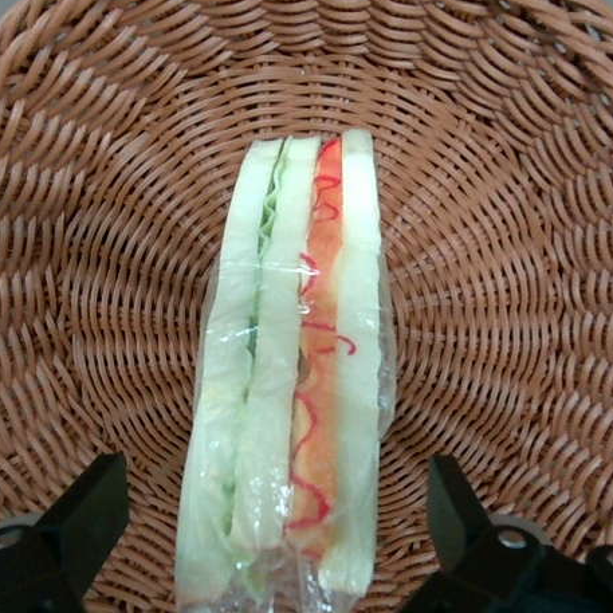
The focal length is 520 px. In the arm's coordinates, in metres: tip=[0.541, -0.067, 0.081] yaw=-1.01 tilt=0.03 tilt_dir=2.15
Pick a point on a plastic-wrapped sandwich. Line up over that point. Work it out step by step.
Plastic-wrapped sandwich: at (297, 373)
Going straight down, the gripper lands at: (281, 464)
Error right in the picture ≈ 0.008 m
Error up in the picture ≈ 0.037 m
Picture right, in the arm's axes = (cos(yaw), sin(yaw)) = (cos(-1.01), sin(-1.01)) = (0.532, -0.847)
Picture up, in the arm's axes = (-sin(yaw), cos(yaw)) = (0.847, 0.532)
Move = error right * picture right + error up * picture up = 0.008 * (0.532, -0.847) + 0.037 * (0.847, 0.532) = (0.036, 0.013) m
New position = tip + move = (0.541, -0.067) + (0.036, 0.013) = (0.577, -0.054) m
Distance to move = sqrt(0.036^2 + 0.013^2) = 0.038 m
Lined up before moving (within 0.02 m)? 0.038 >= 0.02, so no
